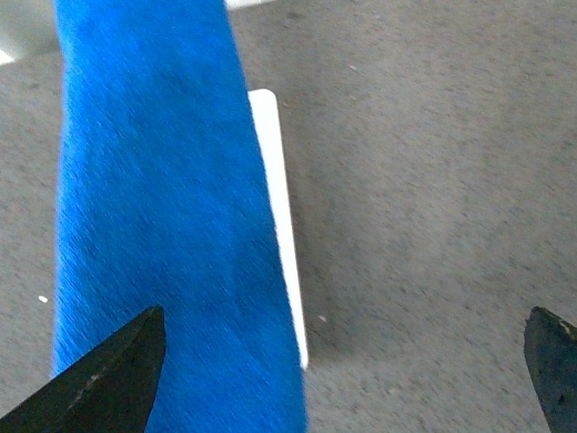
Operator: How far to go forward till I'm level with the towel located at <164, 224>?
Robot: 3.0 inches from the fingertips.
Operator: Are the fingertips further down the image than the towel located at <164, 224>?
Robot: Yes.
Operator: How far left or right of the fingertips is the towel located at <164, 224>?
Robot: Maybe 2.5 inches left.
